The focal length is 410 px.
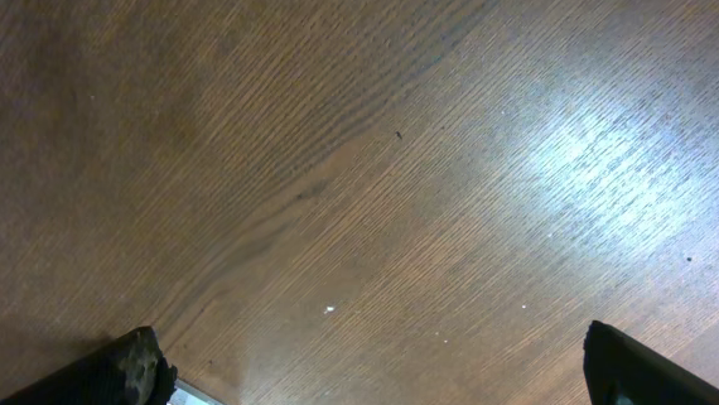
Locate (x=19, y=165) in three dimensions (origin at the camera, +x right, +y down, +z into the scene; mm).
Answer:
(-191, -21, 227)

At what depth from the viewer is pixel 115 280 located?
0.255 m

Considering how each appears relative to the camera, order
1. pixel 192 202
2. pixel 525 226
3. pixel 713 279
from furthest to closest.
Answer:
pixel 713 279 → pixel 525 226 → pixel 192 202

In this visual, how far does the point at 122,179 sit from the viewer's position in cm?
23.3

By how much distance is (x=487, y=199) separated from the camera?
0.835ft

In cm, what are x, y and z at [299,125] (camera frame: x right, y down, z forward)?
(-3.4, -4.3, 23.0)

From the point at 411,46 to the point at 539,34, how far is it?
0.232 ft

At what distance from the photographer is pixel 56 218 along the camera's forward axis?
0.783ft

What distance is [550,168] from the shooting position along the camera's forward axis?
250 mm

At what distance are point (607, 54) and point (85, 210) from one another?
0.314 m

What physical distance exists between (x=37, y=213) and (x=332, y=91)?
187mm

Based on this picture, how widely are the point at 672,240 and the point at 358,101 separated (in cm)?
23.2

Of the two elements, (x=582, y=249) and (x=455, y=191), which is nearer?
(x=455, y=191)

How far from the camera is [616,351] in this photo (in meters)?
0.083

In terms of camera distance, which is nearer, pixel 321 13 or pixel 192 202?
pixel 321 13

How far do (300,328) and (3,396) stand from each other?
21.3 cm

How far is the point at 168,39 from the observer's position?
21.0 cm

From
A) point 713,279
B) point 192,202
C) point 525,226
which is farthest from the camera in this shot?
point 713,279

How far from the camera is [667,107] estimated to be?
242mm

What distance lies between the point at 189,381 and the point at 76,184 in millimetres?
153

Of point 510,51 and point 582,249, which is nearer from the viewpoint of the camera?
point 510,51

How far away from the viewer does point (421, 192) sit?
250mm

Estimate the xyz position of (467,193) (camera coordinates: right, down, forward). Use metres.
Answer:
(0.066, -0.005, 0.252)
